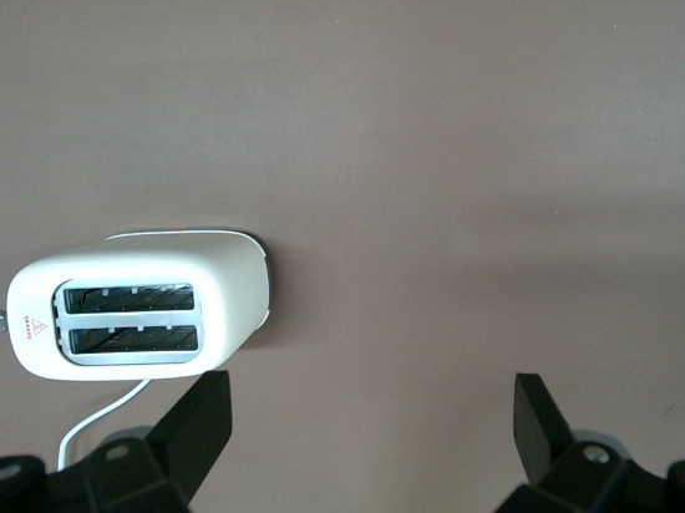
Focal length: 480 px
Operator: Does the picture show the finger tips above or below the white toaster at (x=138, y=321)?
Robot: Below.
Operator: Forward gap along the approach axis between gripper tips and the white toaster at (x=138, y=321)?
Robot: About 0.313 metres.
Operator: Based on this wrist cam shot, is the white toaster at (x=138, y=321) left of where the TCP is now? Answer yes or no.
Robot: Yes.
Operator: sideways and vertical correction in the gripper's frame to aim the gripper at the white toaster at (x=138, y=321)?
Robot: 0.256 metres left, 0.069 metres down.
